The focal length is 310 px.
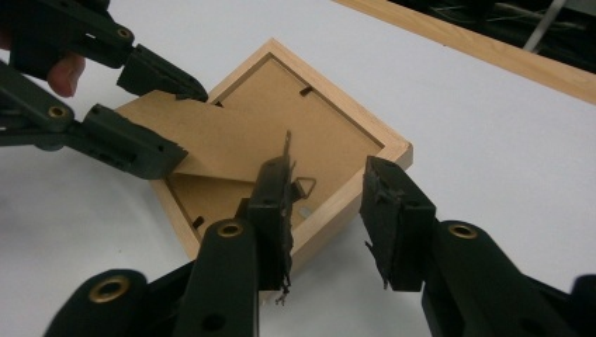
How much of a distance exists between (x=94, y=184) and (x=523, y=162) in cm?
31.8

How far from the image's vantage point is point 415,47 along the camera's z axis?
1.091ft

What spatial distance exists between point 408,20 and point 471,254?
16.85 inches

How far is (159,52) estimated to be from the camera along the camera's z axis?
0.32 metres

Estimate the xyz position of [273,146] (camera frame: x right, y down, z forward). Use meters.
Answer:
(-0.013, -0.012, 0.164)

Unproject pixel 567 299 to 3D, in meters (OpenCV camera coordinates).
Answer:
(0.054, 0.026, 0.061)

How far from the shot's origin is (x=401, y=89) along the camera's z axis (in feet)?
0.94

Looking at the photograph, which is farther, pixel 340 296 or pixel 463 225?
pixel 340 296

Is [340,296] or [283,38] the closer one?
[340,296]

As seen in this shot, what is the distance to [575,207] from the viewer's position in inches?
8.20

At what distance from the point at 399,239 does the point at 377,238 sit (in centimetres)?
1.4

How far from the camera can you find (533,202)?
0.688 ft

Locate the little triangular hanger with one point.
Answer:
(304, 187)

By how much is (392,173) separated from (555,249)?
0.568ft

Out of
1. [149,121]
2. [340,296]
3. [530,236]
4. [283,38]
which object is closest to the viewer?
[149,121]

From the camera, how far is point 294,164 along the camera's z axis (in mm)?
163

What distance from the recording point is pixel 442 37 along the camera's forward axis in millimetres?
385

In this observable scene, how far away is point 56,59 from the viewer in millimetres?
148
